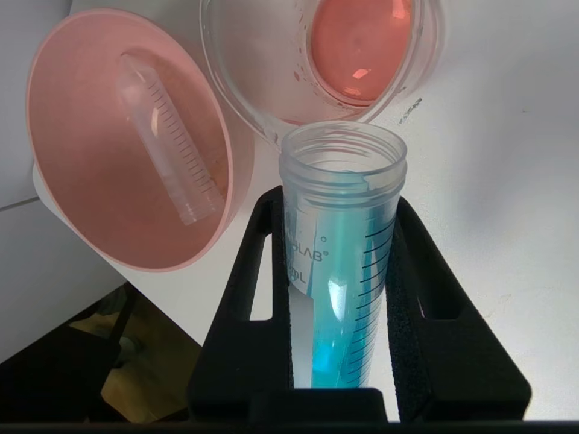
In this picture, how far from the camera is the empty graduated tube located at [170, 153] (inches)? 9.9 in.
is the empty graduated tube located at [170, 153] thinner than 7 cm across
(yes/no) Yes.
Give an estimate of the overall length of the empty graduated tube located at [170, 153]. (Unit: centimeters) 11.7 cm.
